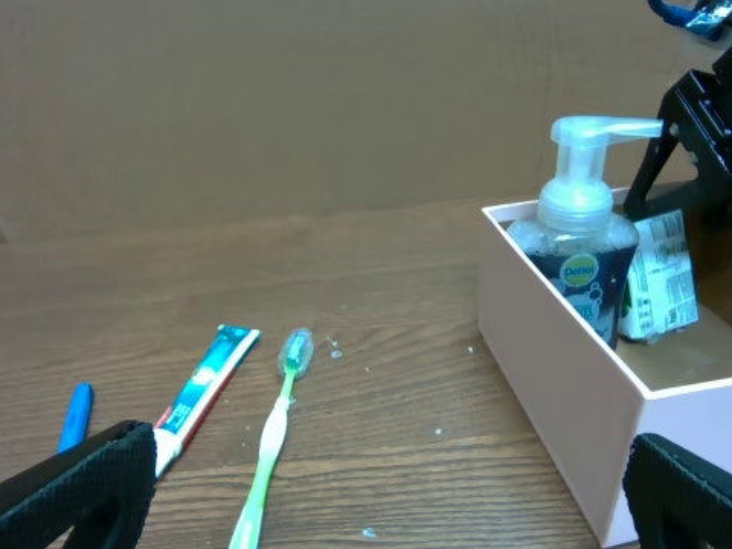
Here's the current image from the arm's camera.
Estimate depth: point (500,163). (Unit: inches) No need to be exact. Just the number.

23

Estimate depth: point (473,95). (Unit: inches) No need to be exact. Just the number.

22

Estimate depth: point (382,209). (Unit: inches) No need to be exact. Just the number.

24

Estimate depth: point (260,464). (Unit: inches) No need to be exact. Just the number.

11

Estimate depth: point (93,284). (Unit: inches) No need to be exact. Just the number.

20

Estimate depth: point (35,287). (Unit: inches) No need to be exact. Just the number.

20

